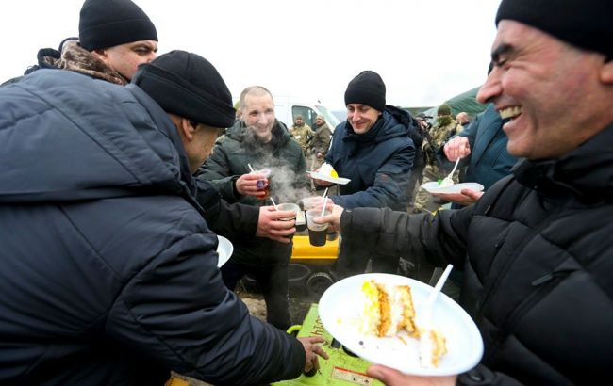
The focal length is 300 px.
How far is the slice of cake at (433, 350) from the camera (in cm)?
48.7
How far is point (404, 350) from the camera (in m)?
0.52
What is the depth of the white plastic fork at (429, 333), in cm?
55.8
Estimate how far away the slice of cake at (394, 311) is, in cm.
55.8
